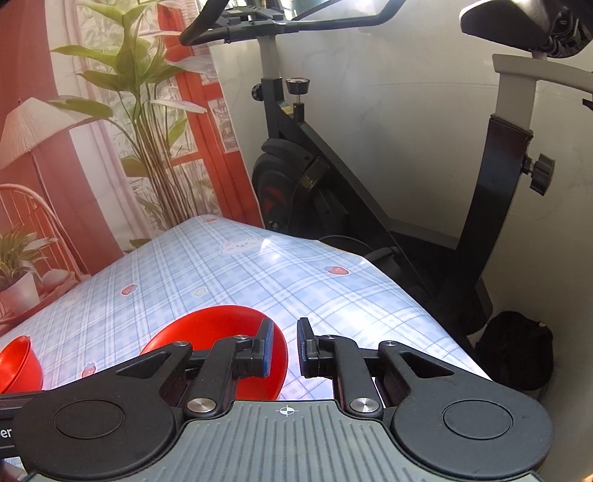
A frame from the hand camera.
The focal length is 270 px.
Operator: What distance separates the spot at pixel <113, 92> from the camera? Round it. Reply in plain English.
Robot: The spot at pixel <113, 92> lies at roughly 46 centimetres from the camera.
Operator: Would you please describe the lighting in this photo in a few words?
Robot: Uneven, with bright areas and shadows
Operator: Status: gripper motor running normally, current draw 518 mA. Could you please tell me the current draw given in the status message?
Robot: 518 mA
Operator: Find the depth of the red bowl at <208, 326>. Round it. Reply in plain English.
Robot: The depth of the red bowl at <208, 326> is 19 centimetres.
Operator: Find the real distance, not the image one, between the spot at pixel <113, 92> and the red bowl at <208, 326>. Round it. Reply in plain English.
Robot: The Euclidean distance from the spot at pixel <113, 92> to the red bowl at <208, 326> measures 61 centimetres.
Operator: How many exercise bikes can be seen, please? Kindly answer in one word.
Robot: One
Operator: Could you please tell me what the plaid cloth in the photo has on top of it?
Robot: Red dishware is resting on the plaid cloth.
